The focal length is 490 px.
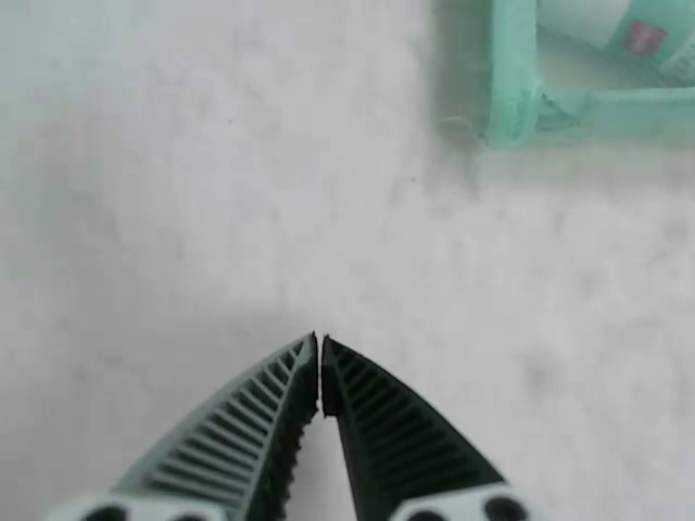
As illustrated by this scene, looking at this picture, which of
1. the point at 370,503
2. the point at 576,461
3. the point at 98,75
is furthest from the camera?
the point at 98,75

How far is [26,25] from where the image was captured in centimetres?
19.3

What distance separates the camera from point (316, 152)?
0.547 ft

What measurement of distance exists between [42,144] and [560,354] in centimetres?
19.4

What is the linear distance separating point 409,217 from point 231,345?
0.236ft

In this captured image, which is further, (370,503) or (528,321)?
(528,321)

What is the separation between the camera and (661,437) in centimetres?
14.1

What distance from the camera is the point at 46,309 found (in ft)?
0.56

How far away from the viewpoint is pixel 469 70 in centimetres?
16.7

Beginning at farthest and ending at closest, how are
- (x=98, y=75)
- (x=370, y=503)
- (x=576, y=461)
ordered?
1. (x=98, y=75)
2. (x=576, y=461)
3. (x=370, y=503)

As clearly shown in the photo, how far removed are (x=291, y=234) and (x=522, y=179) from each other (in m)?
0.08

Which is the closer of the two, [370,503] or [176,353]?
[370,503]

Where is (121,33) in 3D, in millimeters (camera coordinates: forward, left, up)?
(187, 87, 87)

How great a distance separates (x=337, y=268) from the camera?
16.1cm

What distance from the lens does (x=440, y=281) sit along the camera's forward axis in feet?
0.52

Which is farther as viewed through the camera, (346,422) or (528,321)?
(528,321)

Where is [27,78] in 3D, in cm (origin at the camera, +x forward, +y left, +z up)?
(18.8, 12.4, 7.0)

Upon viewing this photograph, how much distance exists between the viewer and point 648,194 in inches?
6.04

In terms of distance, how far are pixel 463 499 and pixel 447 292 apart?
85 millimetres

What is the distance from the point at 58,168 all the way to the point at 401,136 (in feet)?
0.41

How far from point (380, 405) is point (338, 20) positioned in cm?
13.5

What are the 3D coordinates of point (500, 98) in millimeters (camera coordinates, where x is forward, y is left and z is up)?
(151, -46, 50)

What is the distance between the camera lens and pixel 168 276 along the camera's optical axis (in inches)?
6.60
